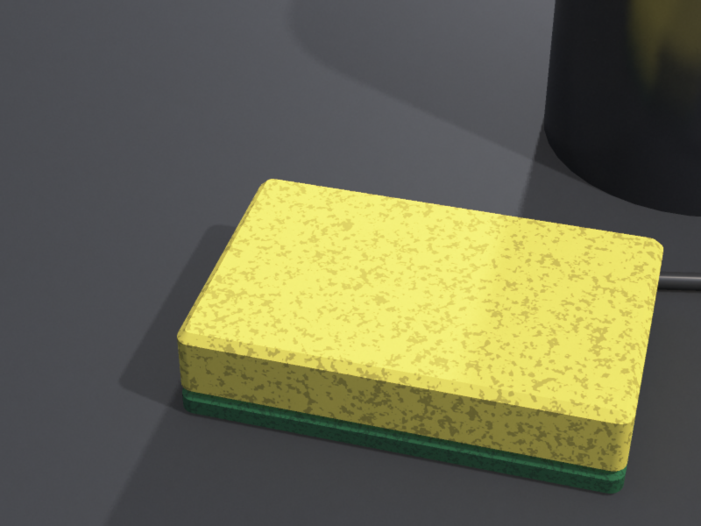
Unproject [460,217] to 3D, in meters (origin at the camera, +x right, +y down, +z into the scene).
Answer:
(0.027, -0.011, 0.370)

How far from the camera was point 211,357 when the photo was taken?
33.4 cm

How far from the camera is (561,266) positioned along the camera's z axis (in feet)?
1.161

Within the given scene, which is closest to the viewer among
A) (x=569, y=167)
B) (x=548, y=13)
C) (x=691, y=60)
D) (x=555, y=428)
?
(x=555, y=428)

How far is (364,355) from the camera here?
32.8 cm

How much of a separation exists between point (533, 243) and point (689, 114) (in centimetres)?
6.5

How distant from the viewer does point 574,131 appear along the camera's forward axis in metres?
0.421

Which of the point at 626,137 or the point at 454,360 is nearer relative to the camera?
the point at 454,360

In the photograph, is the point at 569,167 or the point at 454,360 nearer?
the point at 454,360

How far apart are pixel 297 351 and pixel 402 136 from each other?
131 millimetres

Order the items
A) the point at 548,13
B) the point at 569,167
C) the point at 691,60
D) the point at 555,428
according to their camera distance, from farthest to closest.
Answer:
1. the point at 548,13
2. the point at 569,167
3. the point at 691,60
4. the point at 555,428

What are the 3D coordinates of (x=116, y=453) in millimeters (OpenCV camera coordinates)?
(-54, 44, 338)

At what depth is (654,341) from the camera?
369mm

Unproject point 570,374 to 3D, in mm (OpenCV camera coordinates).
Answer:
(48, 24, 323)

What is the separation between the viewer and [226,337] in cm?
33.3

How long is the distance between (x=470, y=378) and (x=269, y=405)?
48 mm

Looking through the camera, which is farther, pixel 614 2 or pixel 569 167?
pixel 569 167

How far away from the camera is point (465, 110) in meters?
0.455

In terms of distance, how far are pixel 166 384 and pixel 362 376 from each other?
5.6cm

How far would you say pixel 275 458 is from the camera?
337 millimetres

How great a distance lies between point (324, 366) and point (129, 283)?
8.1 centimetres

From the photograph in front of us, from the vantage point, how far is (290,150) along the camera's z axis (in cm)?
43.7

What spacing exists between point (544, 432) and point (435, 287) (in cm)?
4.7
